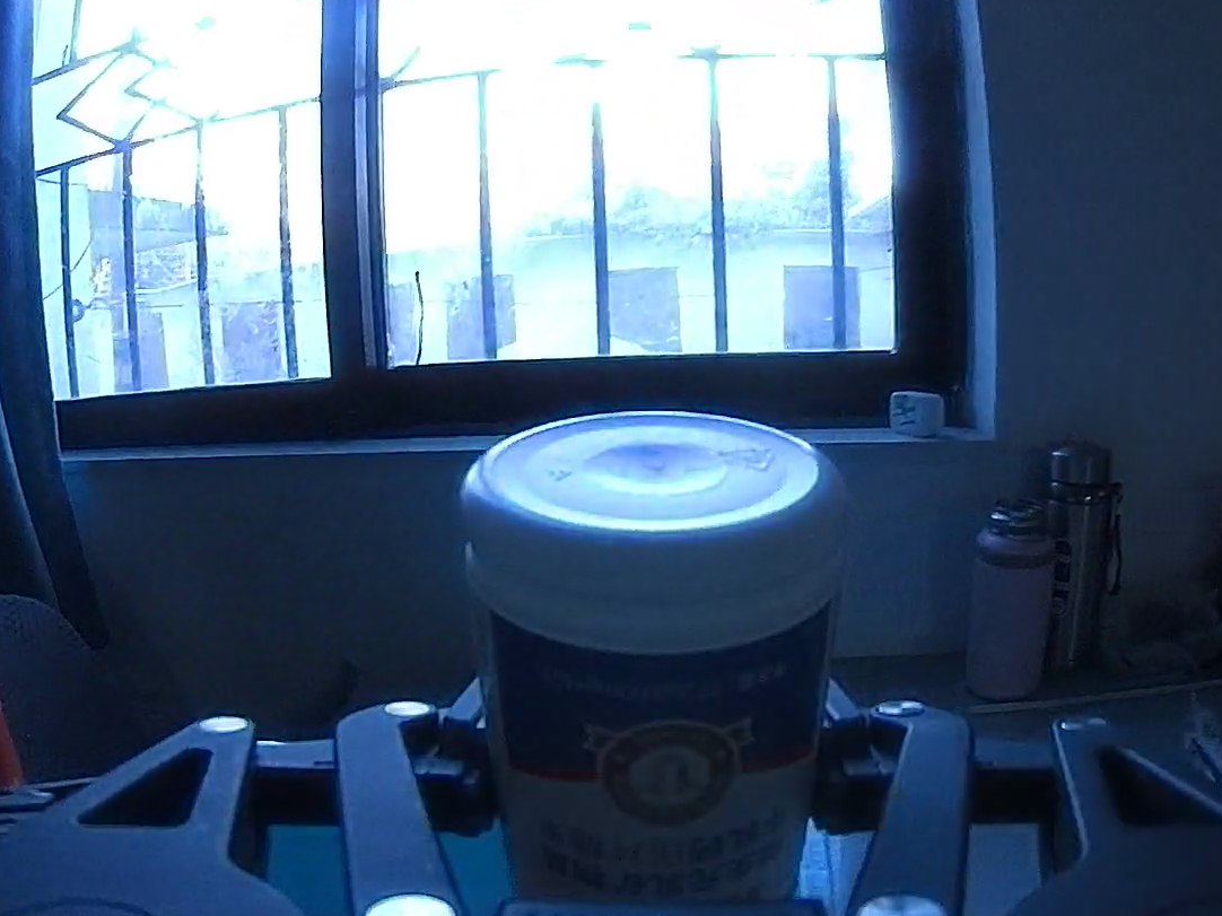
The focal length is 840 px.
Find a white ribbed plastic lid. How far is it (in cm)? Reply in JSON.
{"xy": [626, 532], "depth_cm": 8.2}
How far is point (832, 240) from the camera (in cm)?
101.2
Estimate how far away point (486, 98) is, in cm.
100.0
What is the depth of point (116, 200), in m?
1.049
